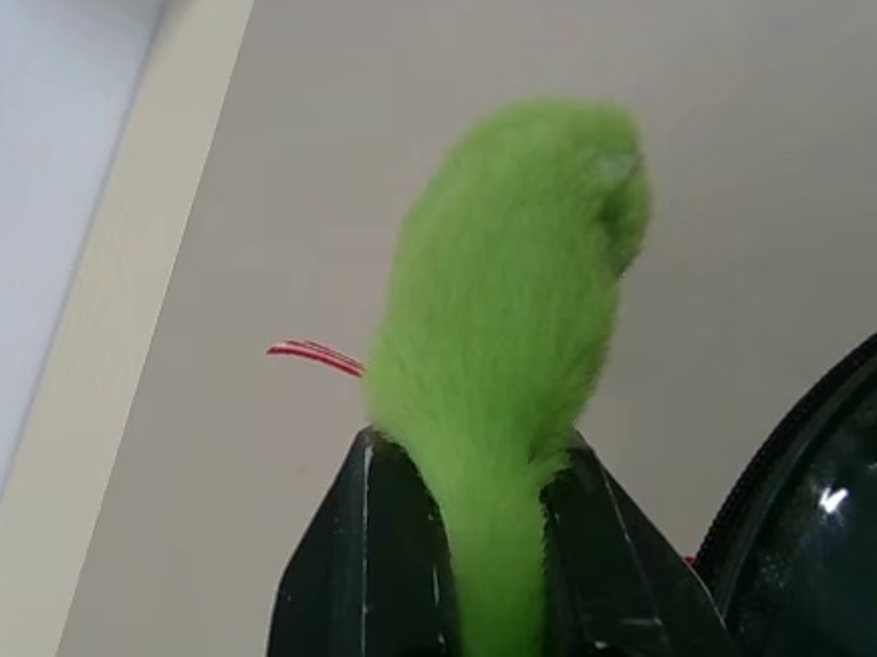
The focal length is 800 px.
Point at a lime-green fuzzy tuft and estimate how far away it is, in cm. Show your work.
Pixel: (521, 267)
Edges: (368, 418), (567, 461)
Apparent size = √((567 − 368)² + (461 − 418)²) = 204 px
True size ≈ 1.9 cm
Depth = focal length × true size / apparent size = 800 × 1.9 / 204 = 7.5 cm
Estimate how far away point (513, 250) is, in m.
0.074
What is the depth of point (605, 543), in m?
0.066
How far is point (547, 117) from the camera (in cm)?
7.9
